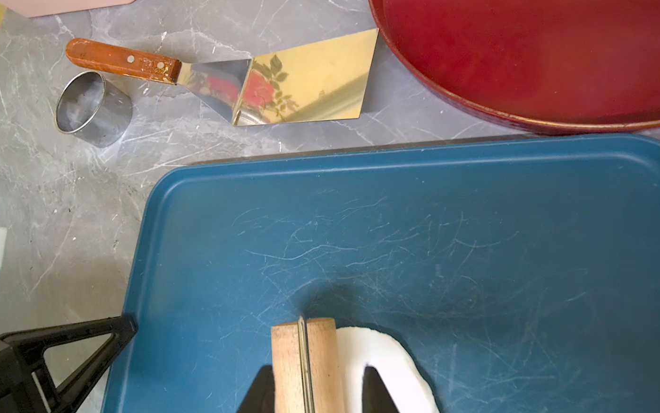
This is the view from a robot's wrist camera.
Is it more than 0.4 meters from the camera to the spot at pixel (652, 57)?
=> no
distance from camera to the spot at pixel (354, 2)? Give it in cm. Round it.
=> 28
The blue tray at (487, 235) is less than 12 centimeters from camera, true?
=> no
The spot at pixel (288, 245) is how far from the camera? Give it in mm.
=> 235
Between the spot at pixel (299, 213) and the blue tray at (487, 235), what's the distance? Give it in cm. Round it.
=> 13
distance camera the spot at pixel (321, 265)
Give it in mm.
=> 224
